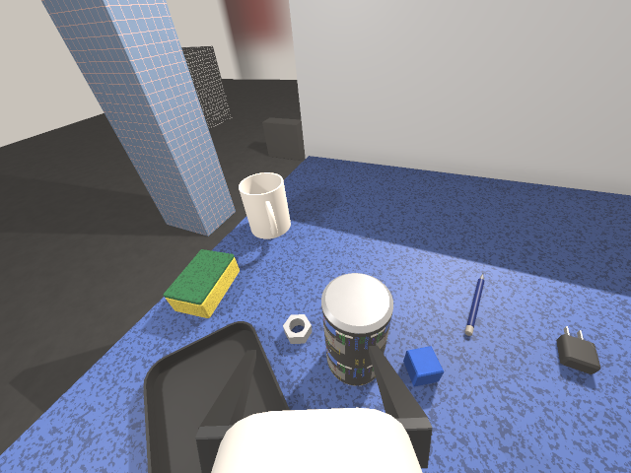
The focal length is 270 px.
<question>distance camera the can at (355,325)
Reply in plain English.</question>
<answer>Around 223 mm.</answer>
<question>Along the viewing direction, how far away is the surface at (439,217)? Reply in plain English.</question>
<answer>515 mm, roughly.</answer>
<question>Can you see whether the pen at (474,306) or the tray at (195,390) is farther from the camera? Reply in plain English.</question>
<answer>The pen is further away.</answer>
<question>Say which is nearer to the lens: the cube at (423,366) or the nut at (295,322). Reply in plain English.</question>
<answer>The nearer one is the cube.</answer>
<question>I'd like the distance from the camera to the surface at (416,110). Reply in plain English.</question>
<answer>The depth is 585 mm.</answer>
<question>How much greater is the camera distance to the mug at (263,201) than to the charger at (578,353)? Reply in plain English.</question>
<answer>It's 159 mm farther away.</answer>
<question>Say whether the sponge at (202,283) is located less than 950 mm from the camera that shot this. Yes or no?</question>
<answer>yes</answer>
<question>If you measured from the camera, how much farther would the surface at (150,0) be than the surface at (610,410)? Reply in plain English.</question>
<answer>Approximately 708 mm.</answer>
